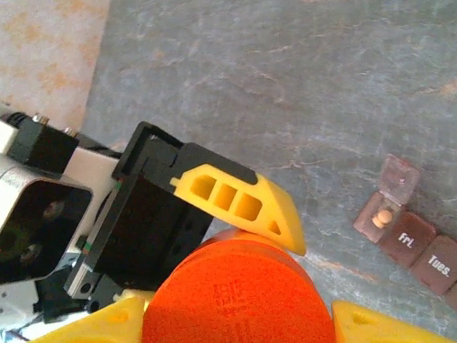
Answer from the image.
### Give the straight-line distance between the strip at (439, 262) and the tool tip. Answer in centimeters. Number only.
21.3

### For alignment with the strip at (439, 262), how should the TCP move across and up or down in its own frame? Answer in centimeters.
right by 14.0, down by 8.7

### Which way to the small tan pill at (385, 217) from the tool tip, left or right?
right

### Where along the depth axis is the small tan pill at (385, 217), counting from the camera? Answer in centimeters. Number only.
28.6

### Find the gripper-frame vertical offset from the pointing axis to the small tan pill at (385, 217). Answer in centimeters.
down by 7.5

